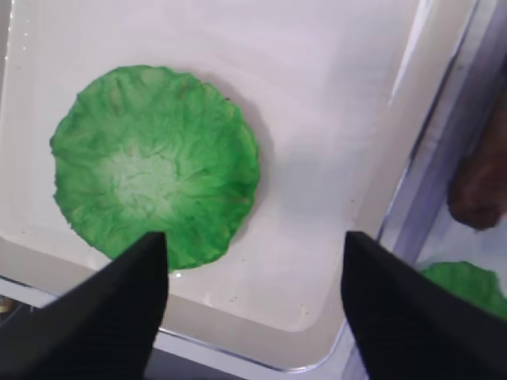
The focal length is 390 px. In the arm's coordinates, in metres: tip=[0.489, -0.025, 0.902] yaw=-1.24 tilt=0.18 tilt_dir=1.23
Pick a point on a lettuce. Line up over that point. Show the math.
Lettuce: at (155, 161)
Spot straight below the gripper: (280, 170)
Gap right in the image ≈ -0.071 m
Gap up in the image ≈ 0.005 m
Image right, in the arm's axes = (cos(yaw), sin(yaw)) = (cos(-1.24), sin(-1.24)) = (0.325, -0.946)
Image up, in the arm's axes = (-sin(yaw), cos(yaw)) = (0.946, 0.325)
Move = gap right × image right + gap up × image up = -0.071 × (0.325, -0.946) + 0.005 × (0.946, 0.325) = (-0.018, 0.069) m
Target = tip + move = (0.489, -0.025) + (-0.018, 0.069) = (0.471, 0.044) m
Length of the move = √((-0.018)² + 0.069²) = 0.071 m
Lined up already (within 0.02 m)? 0.071 ≥ 0.02, so no
